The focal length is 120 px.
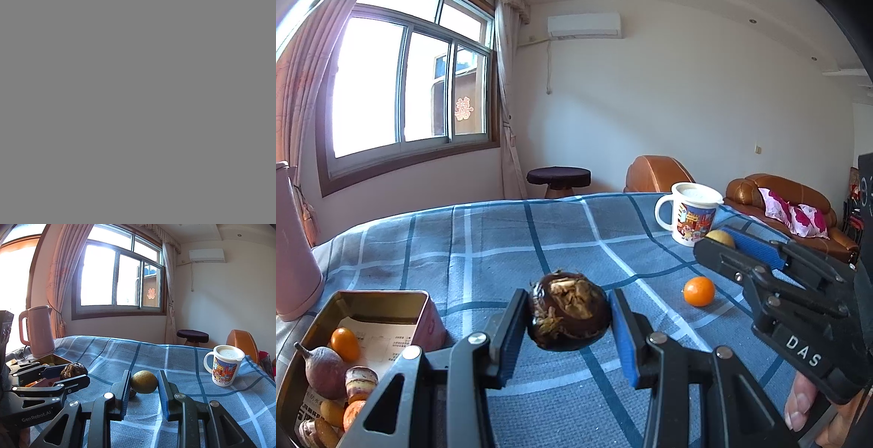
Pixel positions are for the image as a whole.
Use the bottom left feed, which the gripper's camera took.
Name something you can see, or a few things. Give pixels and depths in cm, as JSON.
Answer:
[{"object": "yellow-brown fruit", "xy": [144, 382], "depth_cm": 10.2}]

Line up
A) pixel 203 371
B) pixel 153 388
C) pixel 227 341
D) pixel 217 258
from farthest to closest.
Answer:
pixel 217 258 > pixel 227 341 > pixel 203 371 > pixel 153 388

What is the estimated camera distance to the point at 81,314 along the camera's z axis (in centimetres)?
119.2

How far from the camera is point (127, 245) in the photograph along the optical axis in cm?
148.2

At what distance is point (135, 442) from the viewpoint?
118 millimetres

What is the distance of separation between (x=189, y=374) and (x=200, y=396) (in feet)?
0.335

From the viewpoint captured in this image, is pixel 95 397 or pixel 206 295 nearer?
pixel 95 397

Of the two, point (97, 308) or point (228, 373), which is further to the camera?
point (97, 308)

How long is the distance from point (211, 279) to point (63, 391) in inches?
102.59

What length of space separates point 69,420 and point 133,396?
197 millimetres

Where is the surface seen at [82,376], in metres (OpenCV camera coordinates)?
(-0.073, 0.052, 0.133)

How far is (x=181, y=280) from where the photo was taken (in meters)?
2.285

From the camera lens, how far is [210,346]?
2.040 meters

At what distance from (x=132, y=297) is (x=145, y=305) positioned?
368 mm

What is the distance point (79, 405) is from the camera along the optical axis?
6.2cm

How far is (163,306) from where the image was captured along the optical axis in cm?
230.3

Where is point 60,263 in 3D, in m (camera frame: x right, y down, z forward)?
(-0.770, -0.736, 0.788)

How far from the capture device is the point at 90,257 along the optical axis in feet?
3.789
